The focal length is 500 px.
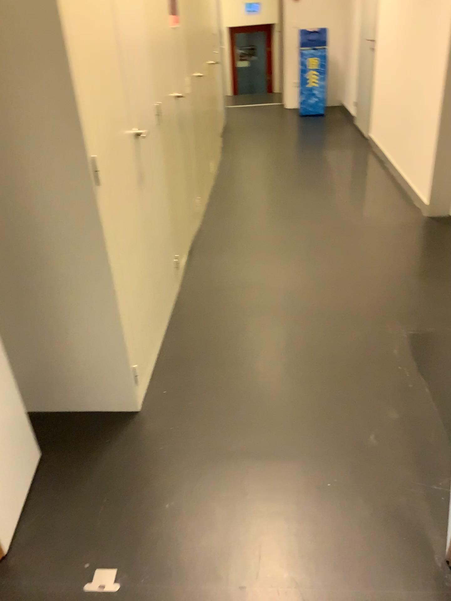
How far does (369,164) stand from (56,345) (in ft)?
12.8

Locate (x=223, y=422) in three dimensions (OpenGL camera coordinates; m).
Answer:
(-0.01, -0.49, -1.89)

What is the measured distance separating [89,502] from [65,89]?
1264 mm

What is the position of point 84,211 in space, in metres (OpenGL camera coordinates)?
(-0.44, 0.26, -1.57)

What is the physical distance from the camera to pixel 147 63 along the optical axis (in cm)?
222

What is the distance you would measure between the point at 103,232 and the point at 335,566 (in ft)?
3.97

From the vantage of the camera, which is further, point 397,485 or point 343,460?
point 343,460

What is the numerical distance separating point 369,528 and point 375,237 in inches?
87.1

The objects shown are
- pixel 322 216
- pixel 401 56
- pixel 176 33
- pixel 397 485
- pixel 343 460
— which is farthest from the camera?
pixel 401 56

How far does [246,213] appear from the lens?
12.7ft

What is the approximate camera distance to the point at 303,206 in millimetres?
3926

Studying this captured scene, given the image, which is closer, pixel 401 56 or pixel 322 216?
pixel 322 216

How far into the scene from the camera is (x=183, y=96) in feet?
10.3

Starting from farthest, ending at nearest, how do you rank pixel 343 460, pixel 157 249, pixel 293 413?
pixel 157 249
pixel 293 413
pixel 343 460

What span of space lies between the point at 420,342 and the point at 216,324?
0.96 meters

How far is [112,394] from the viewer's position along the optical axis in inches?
76.2

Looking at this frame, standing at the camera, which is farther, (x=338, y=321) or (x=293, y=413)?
(x=338, y=321)

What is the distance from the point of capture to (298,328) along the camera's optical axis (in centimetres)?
241

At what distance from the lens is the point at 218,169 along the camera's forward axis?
4.98 meters

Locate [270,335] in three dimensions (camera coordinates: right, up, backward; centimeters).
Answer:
(22, -20, -238)

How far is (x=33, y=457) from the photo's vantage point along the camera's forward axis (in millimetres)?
1706

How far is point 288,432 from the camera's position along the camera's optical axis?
71.7 inches

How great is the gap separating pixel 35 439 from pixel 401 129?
140 inches
